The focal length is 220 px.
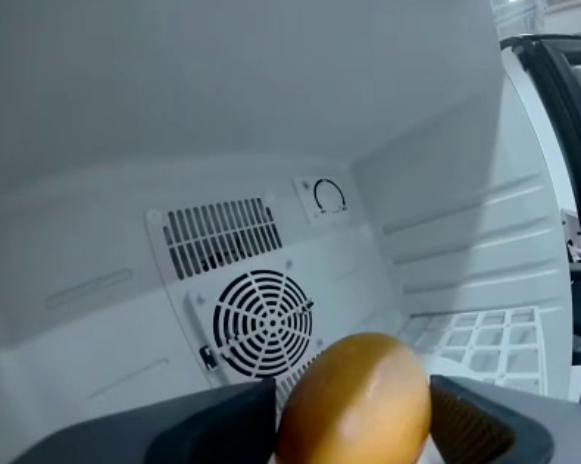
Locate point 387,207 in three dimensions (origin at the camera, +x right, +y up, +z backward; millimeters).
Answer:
(113, 32, -248)

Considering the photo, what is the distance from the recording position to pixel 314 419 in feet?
0.19

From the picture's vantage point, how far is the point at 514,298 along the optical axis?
0.467 ft

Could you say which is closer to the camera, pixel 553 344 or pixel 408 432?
pixel 408 432

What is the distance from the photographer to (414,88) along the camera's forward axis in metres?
0.15

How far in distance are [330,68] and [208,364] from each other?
198 mm

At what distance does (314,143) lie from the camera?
8.34 inches

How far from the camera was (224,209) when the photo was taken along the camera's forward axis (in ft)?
0.58

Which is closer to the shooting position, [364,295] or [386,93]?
[386,93]

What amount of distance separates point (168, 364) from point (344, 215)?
0.707 feet

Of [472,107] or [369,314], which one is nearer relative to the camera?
[472,107]

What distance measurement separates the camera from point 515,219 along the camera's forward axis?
5.48 inches

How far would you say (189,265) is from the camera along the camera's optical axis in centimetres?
15.0

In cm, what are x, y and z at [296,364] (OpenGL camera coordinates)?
(0.0, -10.5, -15.9)

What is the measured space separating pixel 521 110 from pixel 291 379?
1.014 ft

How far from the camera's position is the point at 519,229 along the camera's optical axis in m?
0.14

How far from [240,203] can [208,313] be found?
0.09 meters

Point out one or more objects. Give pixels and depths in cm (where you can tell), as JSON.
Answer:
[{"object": "round fan grille", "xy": [264, 320], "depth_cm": 15.4}, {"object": "round orange-brown fruit", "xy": [355, 417], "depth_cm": 5.4}, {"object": "white wire shelf", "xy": [489, 332]}]
